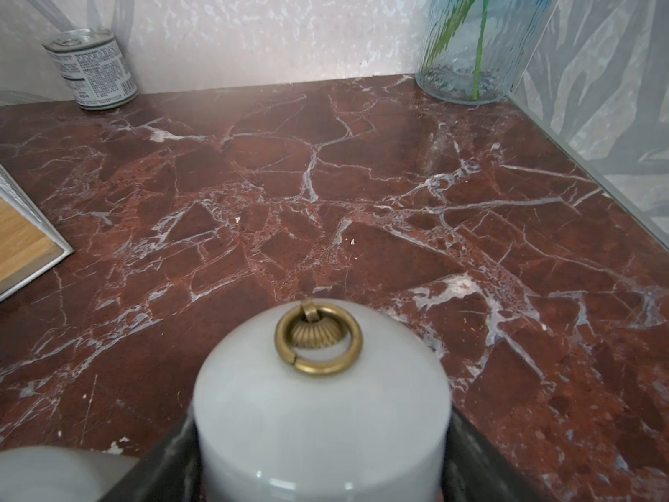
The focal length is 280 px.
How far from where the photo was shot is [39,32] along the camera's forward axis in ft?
1.092

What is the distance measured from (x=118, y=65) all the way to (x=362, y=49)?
325mm

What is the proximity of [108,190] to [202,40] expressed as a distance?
0.241 meters

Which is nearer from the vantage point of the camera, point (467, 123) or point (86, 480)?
point (86, 480)

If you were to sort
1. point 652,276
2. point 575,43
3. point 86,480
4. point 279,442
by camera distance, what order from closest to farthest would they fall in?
1. point 279,442
2. point 86,480
3. point 652,276
4. point 575,43

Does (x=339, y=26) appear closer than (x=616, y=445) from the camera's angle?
No

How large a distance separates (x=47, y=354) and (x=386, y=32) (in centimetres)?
50.1

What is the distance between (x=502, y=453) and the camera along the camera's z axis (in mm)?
155

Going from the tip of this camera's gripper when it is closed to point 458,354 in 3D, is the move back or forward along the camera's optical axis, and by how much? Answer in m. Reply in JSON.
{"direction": "forward", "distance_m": 0.090}

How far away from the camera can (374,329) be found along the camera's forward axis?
85 millimetres

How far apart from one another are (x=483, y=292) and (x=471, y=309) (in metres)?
0.018

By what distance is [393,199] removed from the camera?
266mm

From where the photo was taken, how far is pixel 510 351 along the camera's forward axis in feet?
0.615

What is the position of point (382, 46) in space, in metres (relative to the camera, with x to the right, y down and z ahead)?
(0.069, -0.282, 0.423)

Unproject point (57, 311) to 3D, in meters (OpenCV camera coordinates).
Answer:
(-0.196, 0.040, 0.189)

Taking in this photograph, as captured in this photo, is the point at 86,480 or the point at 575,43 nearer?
the point at 86,480

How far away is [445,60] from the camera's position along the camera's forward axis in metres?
0.369

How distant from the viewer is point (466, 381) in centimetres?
17.5

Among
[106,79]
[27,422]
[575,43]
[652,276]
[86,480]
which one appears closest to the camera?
[86,480]

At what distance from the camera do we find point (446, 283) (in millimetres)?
216

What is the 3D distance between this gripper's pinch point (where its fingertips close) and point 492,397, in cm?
12.7

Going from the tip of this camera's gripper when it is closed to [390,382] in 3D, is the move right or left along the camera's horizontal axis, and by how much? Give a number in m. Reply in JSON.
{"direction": "right", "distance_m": 0.018}

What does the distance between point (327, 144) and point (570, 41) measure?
352 mm

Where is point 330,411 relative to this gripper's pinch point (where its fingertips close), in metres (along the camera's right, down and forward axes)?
(0.003, -0.017, -0.031)

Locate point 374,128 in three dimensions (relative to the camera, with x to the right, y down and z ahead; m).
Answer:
(0.046, -0.133, 0.334)

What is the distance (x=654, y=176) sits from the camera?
31.7cm
